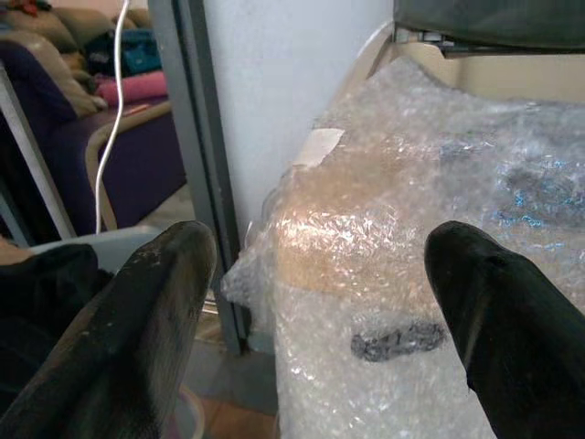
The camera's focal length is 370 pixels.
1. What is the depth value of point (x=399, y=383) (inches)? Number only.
7.6
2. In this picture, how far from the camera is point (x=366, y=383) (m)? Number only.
0.203
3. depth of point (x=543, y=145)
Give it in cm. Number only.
17.3
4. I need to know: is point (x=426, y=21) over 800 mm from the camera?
no
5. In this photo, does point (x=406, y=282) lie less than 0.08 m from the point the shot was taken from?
no
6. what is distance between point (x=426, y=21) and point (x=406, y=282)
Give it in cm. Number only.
33.2
